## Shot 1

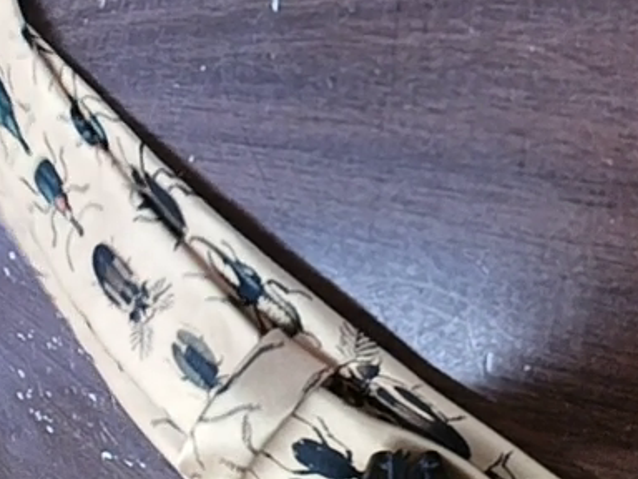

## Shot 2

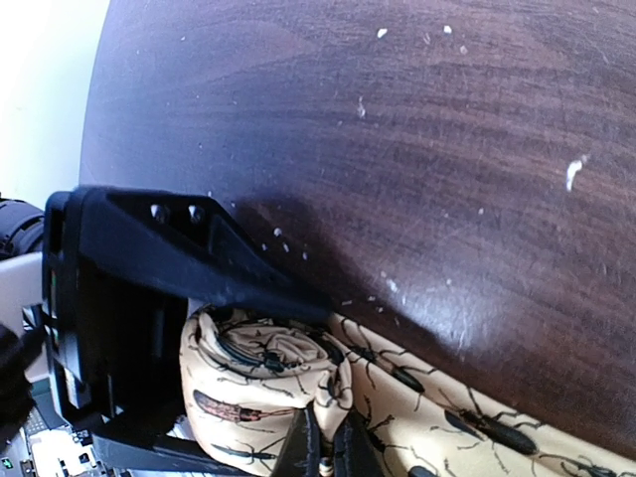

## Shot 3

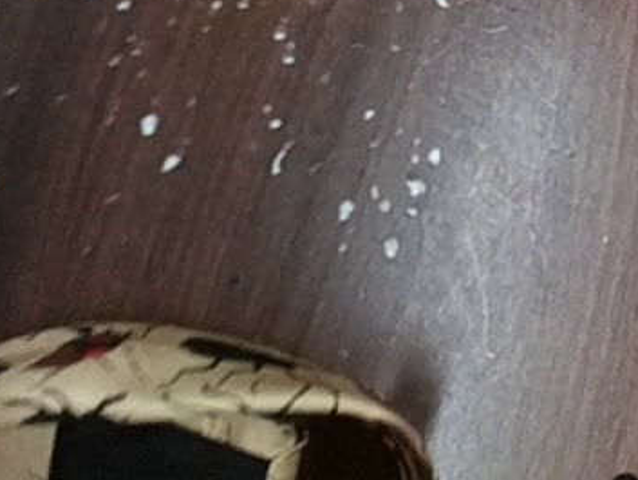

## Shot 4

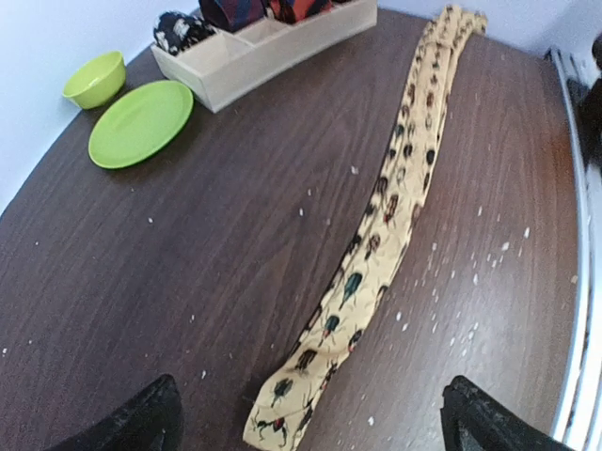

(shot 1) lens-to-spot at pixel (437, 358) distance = 9 centimeters
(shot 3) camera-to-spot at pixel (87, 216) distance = 13 centimeters
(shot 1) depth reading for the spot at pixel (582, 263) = 8 centimeters
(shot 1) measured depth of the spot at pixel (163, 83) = 12 centimeters
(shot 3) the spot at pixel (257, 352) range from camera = 12 centimeters
